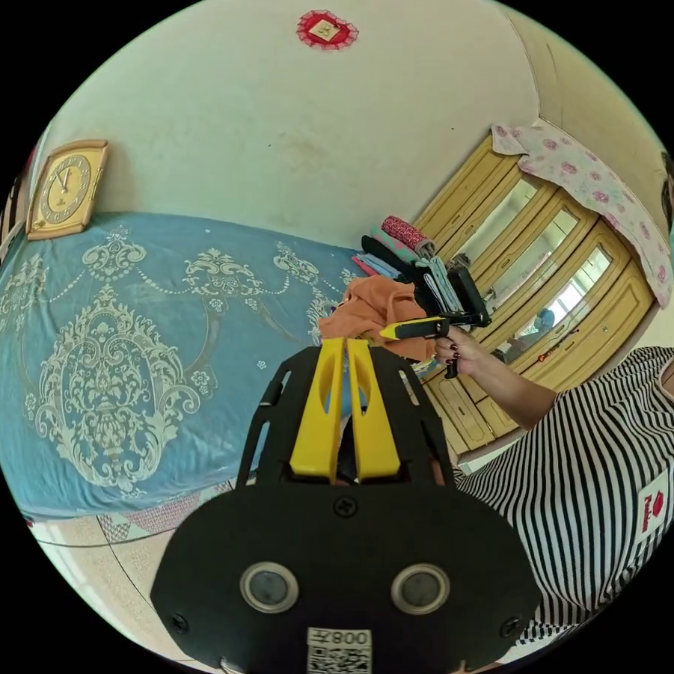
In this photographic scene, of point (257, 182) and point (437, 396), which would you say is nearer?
point (257, 182)

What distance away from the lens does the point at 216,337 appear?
20.79 inches

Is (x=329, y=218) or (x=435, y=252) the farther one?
(x=435, y=252)

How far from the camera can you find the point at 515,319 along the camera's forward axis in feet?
4.250

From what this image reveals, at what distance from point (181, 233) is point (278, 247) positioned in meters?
0.506

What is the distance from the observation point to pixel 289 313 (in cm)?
76.4

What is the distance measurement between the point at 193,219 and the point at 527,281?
7.372 feet

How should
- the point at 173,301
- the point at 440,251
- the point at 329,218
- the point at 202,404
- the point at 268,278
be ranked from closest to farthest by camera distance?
the point at 202,404
the point at 173,301
the point at 268,278
the point at 329,218
the point at 440,251

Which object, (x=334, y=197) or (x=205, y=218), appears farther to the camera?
(x=334, y=197)

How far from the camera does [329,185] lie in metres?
1.113

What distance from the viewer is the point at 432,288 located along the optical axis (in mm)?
1086

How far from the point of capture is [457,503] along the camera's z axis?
0.136 feet

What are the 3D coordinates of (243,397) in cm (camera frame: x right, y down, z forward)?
(-22.7, 14.3, 46.7)

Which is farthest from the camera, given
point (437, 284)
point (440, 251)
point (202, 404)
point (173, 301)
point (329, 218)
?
point (440, 251)

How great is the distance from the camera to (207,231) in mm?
814

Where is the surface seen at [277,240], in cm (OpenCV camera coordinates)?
(-34.3, -55.2, 111.1)

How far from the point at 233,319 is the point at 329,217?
1094 mm

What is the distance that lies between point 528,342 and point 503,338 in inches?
8.83

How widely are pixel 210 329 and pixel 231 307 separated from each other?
12.2 centimetres

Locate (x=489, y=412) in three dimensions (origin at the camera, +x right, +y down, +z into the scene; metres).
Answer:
(1.336, 0.646, 1.467)

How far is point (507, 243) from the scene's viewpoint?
126.4 centimetres

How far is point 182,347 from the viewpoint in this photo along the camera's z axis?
45.2 cm

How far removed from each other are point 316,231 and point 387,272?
1.907 ft
